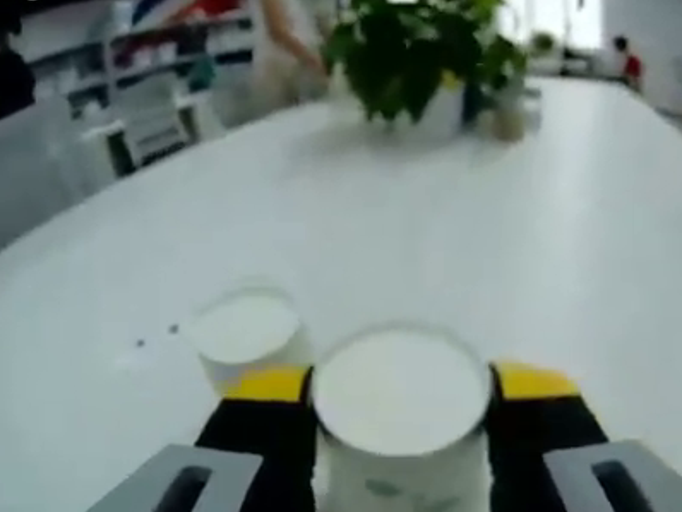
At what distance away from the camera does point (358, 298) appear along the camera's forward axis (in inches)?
11.59

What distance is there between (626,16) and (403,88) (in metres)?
5.26

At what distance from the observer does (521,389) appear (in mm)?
84

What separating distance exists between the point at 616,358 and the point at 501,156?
1.387ft

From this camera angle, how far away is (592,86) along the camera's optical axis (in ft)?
3.83

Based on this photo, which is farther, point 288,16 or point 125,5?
point 125,5

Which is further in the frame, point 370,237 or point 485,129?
point 485,129

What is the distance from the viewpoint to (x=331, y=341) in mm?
258

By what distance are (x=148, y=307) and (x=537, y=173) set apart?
0.51 metres

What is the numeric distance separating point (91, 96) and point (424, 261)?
5.02m

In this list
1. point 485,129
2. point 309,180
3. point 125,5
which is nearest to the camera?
point 309,180

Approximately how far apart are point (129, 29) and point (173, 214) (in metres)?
5.00

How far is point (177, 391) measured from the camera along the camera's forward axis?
0.23m

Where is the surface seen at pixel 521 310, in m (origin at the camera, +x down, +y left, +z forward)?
(0.044, -0.132, 0.246)

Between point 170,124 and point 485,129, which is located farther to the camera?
point 170,124

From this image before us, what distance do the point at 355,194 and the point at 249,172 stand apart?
25.3 centimetres

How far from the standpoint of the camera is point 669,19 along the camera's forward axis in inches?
99.84

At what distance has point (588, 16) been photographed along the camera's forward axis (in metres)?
3.32

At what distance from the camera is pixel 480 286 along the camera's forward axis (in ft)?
0.92

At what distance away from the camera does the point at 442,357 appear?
0.10 m

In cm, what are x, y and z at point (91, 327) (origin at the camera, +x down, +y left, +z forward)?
(7.9, 25.1, 29.9)

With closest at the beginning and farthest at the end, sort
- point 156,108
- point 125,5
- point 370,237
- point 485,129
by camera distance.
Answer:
point 370,237 < point 485,129 < point 156,108 < point 125,5

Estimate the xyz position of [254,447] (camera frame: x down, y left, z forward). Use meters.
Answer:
(0.044, 0.021, 0.074)
